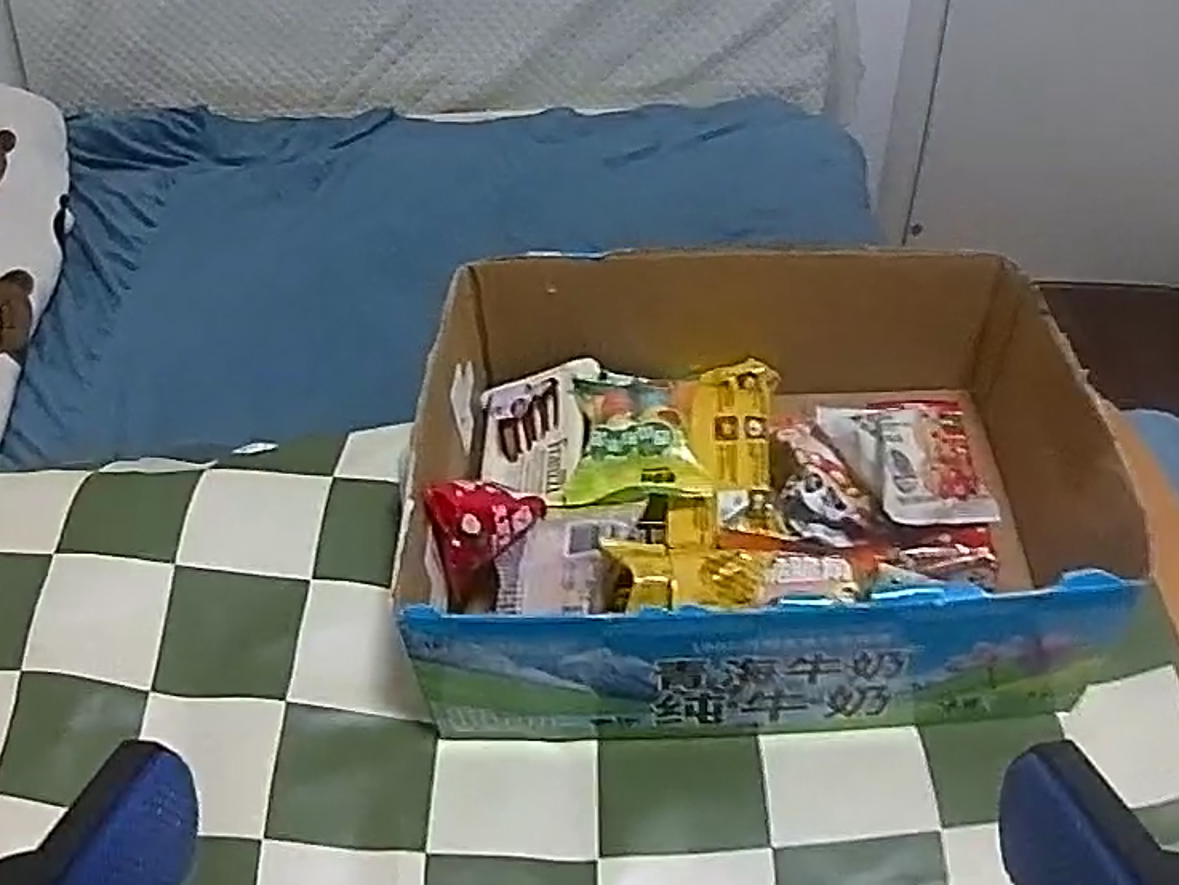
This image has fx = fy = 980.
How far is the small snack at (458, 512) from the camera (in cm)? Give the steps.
Real size ≈ 4.9 cm
Edges: (431, 487), (502, 554)
Size in the image = √((502 - 431)² + (554 - 487)²) = 98 px
Distance = focal length · real size / size in the image = 980 · 4.9 / 98 = 49.0 cm
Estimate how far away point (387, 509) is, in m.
0.547
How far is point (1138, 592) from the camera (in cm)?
38.0
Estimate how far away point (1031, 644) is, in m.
0.404
